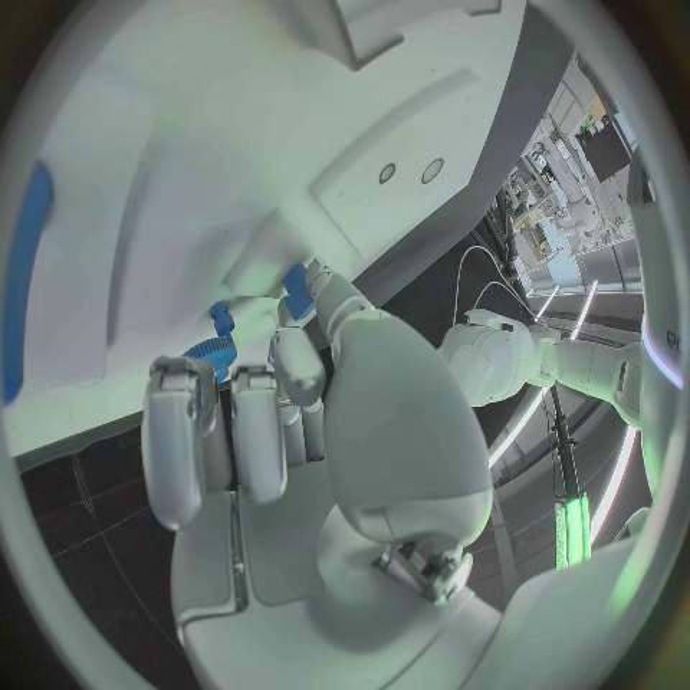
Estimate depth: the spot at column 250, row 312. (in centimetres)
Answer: 15.6 cm from the camera.
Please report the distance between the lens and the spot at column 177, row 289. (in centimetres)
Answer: Roughly 8.0 cm from the viewpoint.
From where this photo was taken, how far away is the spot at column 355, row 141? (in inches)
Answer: The spot at column 355, row 141 sits about 3.0 in away.
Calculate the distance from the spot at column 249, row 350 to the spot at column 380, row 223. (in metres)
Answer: Approximately 0.185 m.
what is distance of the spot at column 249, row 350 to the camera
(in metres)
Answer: The spot at column 249, row 350 sits about 0.225 m away.
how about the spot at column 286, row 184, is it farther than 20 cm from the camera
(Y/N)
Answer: N
